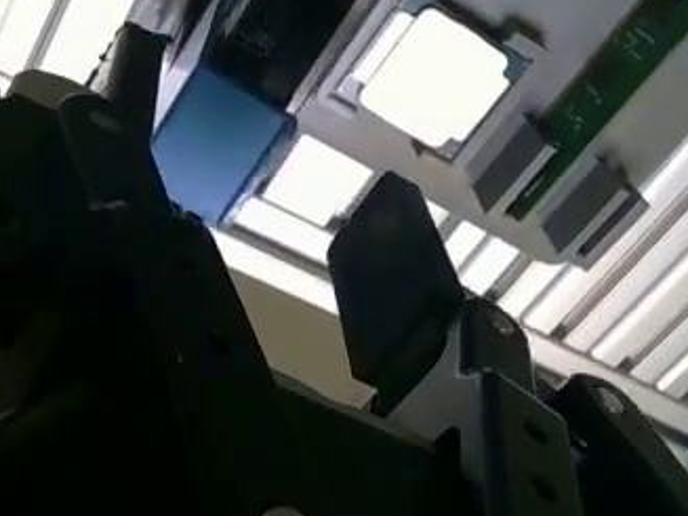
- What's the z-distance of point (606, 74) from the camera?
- around 0.303 meters
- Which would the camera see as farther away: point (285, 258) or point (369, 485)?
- point (285, 258)
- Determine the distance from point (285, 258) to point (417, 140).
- around 0.083 meters
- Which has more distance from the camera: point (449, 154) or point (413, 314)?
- point (449, 154)
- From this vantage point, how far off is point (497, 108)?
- around 0.311 meters
